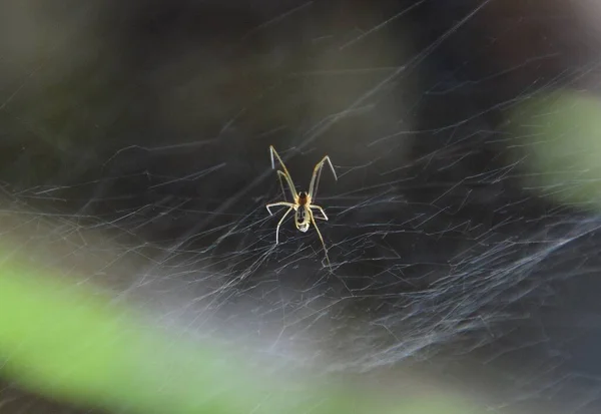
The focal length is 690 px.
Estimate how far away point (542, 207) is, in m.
0.080
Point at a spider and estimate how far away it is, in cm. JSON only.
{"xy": [301, 198], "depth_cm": 7.7}
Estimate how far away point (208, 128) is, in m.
0.069
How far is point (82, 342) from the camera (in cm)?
7.5
